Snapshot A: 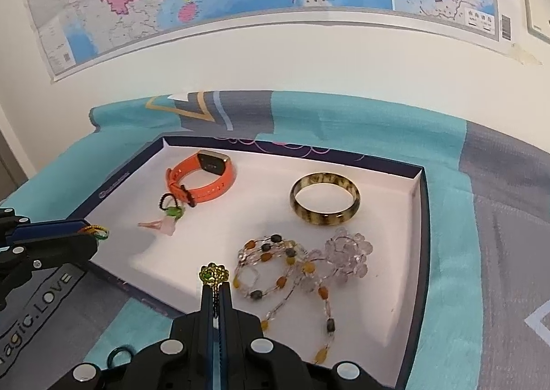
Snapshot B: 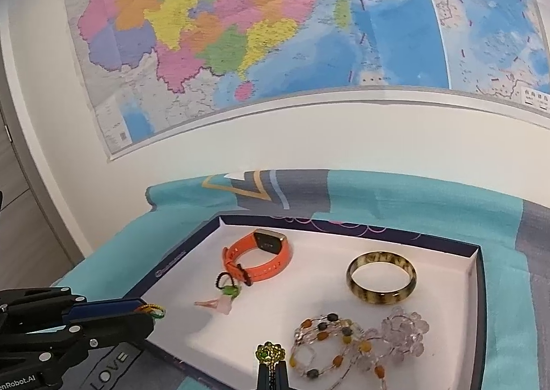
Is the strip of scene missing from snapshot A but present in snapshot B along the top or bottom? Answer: top
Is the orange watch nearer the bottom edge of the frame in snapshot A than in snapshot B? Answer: no
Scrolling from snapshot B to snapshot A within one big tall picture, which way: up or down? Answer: down
